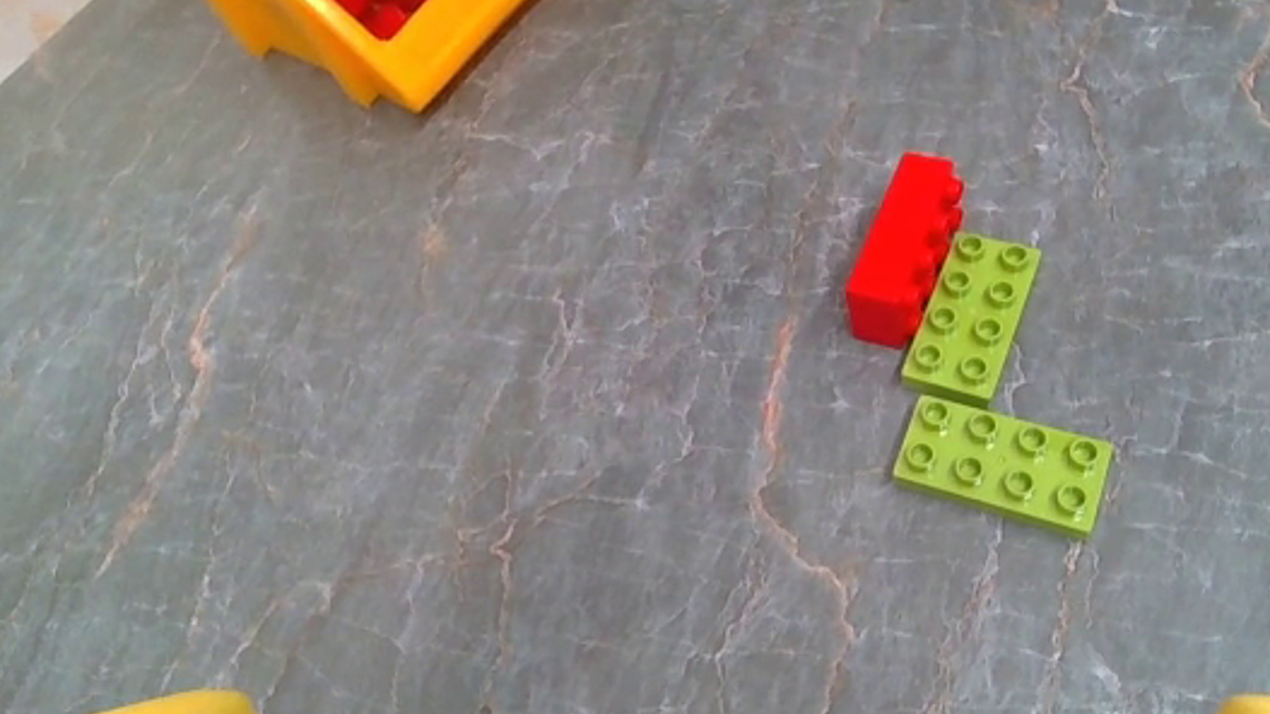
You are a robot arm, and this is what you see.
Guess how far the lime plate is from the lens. 0.333 metres.
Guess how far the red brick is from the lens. 0.327 metres.
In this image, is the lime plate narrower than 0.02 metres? No.
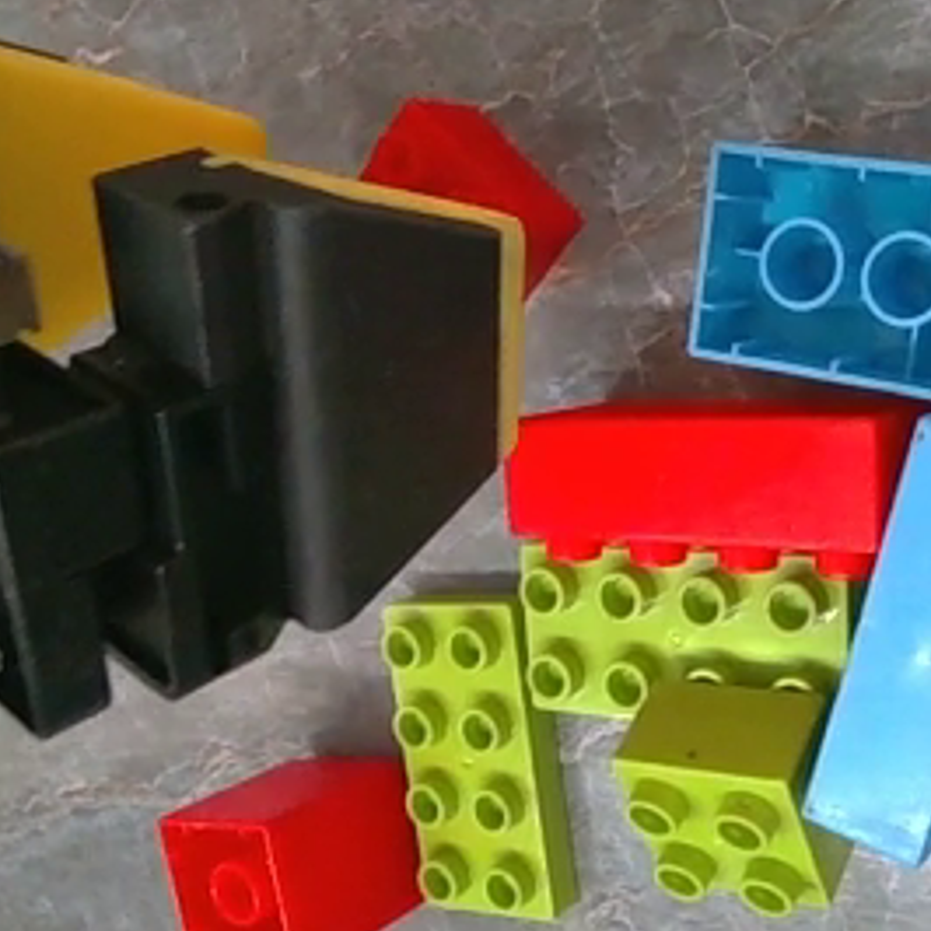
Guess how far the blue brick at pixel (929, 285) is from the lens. 0.195 metres.
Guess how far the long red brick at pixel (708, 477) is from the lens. 0.203 metres.
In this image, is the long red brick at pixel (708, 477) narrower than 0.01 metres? No.
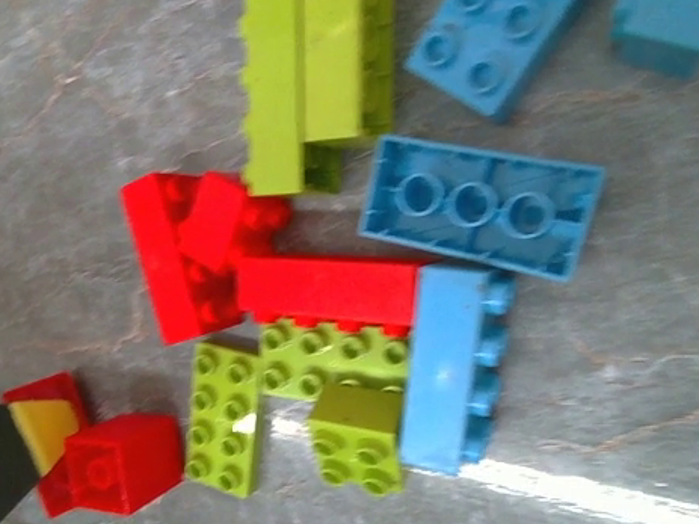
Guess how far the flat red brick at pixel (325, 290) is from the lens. 0.193 metres.
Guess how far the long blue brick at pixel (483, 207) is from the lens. 0.177 metres.
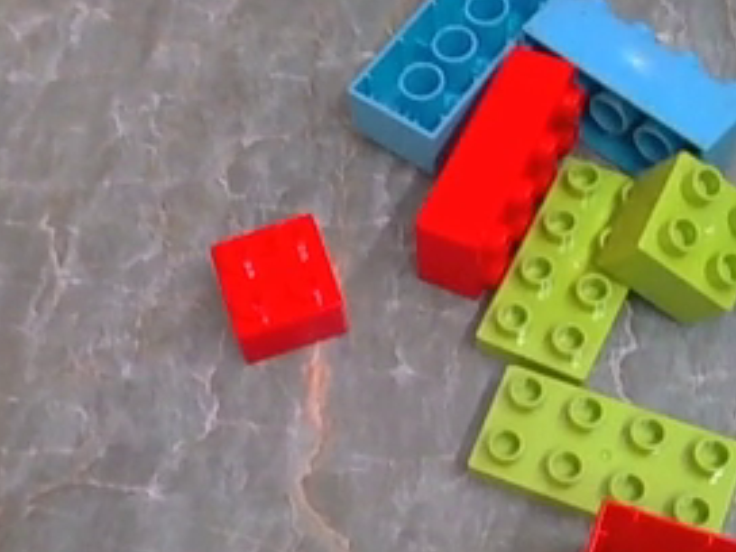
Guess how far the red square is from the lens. 0.300 metres.
